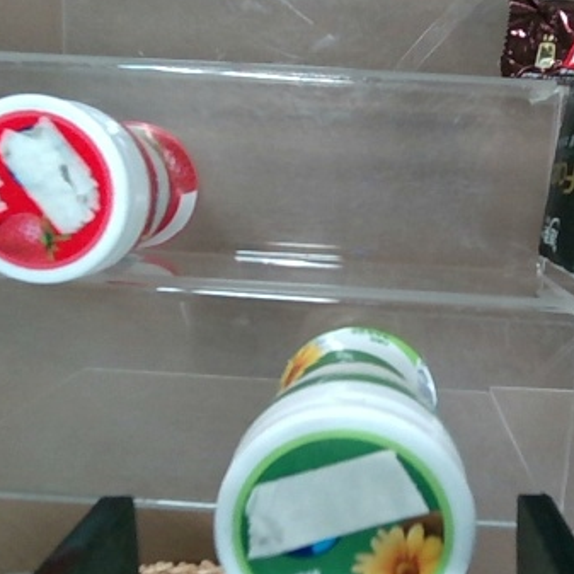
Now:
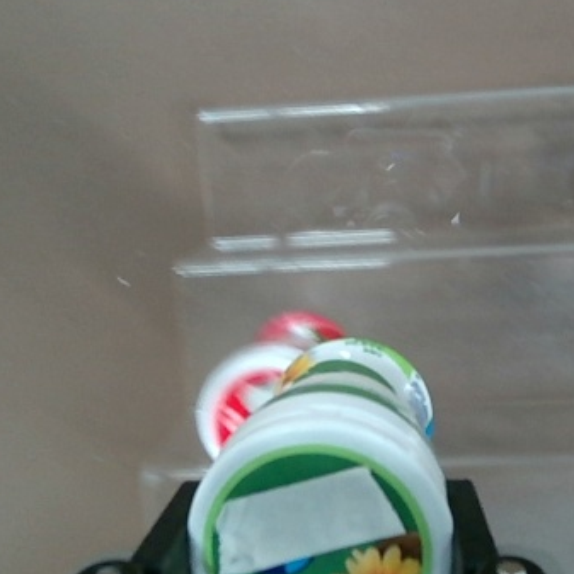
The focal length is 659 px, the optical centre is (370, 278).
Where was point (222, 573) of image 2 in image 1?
moved
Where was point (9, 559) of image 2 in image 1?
out of view
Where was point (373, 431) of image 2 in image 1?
moved
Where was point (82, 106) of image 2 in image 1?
out of view
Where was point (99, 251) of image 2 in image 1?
out of view
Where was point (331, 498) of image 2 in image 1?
moved
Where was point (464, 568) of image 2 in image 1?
on the gripper
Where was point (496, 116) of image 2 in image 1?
out of view
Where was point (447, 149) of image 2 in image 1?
out of view
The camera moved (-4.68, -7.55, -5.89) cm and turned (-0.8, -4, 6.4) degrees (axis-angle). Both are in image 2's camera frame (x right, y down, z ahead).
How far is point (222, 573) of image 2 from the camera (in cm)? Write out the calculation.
Same point in image 1: it moved, so can't triangulate
Depth ≈ 13.0 cm
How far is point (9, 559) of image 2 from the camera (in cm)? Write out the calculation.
Same point in image 1: out of view, so can't triangulate
Depth ≈ 46.1 cm
